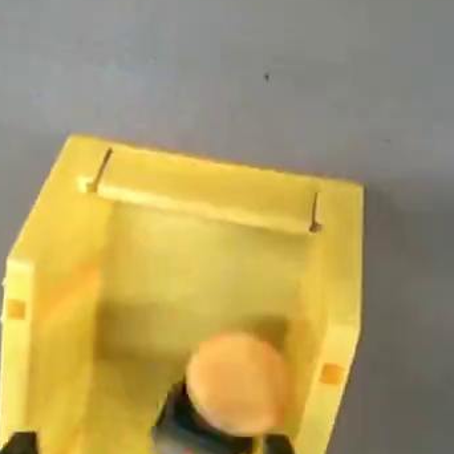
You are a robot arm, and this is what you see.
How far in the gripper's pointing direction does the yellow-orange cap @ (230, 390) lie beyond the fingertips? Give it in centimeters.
About 4.4 cm along the axis.

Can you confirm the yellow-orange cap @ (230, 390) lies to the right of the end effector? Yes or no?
Yes.

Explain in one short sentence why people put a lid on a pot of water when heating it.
A lid traps heat and steam, so the water boils faster.

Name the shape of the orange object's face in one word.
Round

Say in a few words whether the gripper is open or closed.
Hard to tell

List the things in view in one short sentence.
There is a yellow open-topped bin, a round orange object with a dark part beside it, and a grey surface.

